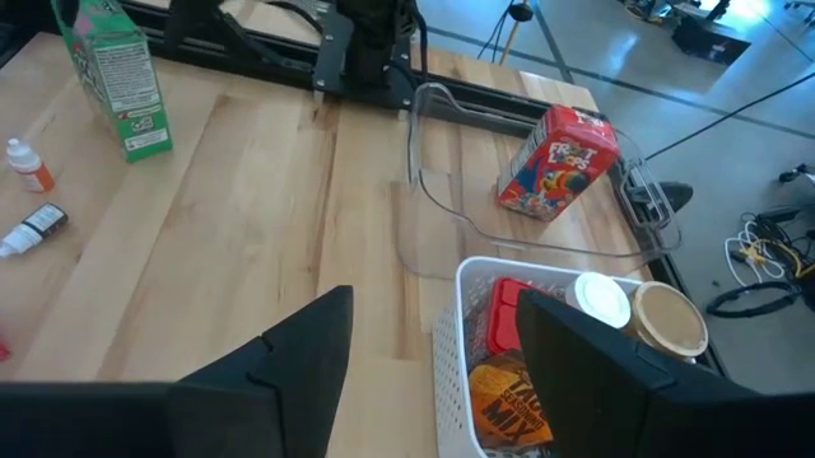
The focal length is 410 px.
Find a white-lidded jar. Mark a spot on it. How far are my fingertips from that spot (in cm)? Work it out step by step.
Where the fingertips would meet: at (444, 301), depth ~ 10.9 cm
White-lidded jar: at (595, 294), depth ~ 29.3 cm
Ahead = object depth - fingertip depth = 29.3 - 10.9 = 18.4 cm
Right of the fingertips ~ 12.6 cm
Down from the fingertips ~ 2.7 cm
Total distance = sqrt(ahead**2 + right**2 + down**2) = sqrt(18.4**2 + 12.6**2 + 2.7**2) = 22.5 cm
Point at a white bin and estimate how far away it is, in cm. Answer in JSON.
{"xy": [481, 271], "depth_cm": 32.1}
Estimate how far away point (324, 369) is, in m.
0.081
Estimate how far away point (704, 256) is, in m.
1.928
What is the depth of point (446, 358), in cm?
30.8
